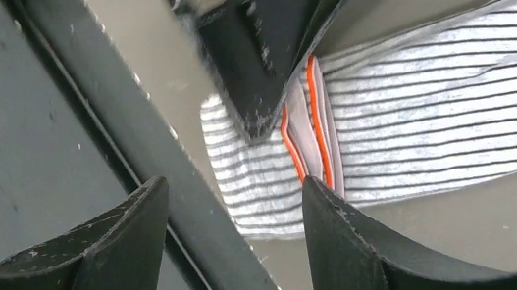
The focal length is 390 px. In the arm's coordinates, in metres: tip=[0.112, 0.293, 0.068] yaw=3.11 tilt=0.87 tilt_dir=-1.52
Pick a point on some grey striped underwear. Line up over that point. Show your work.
Grey striped underwear: at (446, 105)
Where the gripper would land: (246, 171)
Gap right in the image ~ 0.102 m
Gap up in the image ~ 0.035 m
Image right, in the arm's axes = (cos(yaw), sin(yaw)) = (cos(3.11), sin(3.11)) = (-1.000, 0.032)
Image up, in the arm's axes = (-sin(yaw), cos(yaw)) = (-0.032, -1.000)
Move = gap right * image right + gap up * image up = 0.102 * (-1.000, 0.032) + 0.035 * (-0.032, -1.000) = (-0.103, -0.032) m
New position = tip + move = (0.112, 0.293) + (-0.103, -0.032) = (0.009, 0.261) m
Length of the move = sqrt((-0.103)**2 + (-0.032)**2) = 0.108 m
Lined up before moving (within 0.02 m)? 0.108 >= 0.02, so no
